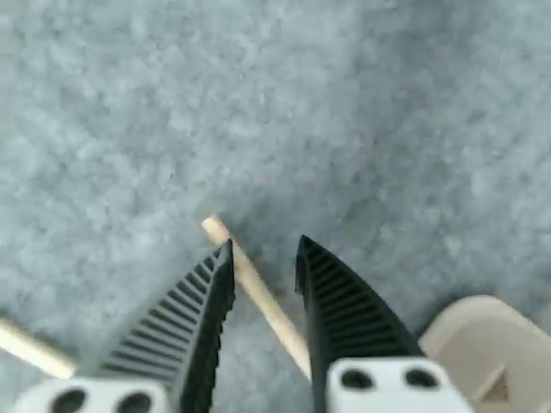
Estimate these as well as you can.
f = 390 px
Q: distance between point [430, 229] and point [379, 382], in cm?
7.5 cm
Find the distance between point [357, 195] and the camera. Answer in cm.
12.9 cm
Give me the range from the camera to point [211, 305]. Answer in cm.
10.2 cm
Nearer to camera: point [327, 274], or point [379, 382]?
point [379, 382]
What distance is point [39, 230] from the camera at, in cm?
11.6 cm
